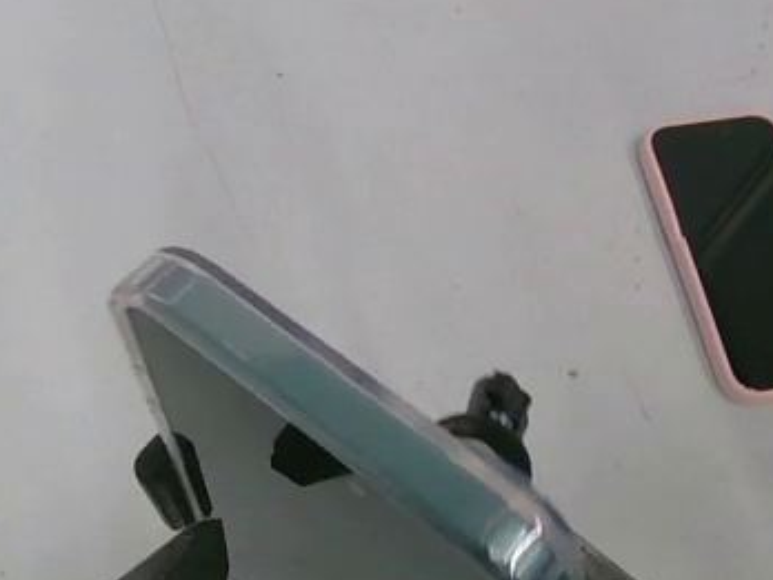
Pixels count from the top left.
In this photo, which way must the pink case near 736,390 travel vertically to reach the phone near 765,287: up or down?

Up.

Which way, right or left, must a person slide the pink case near 736,390 in this image to put it in line with the gripper?

Left.

From the camera's view, is the gripper positioned to the right of the phone? True or false?

False.

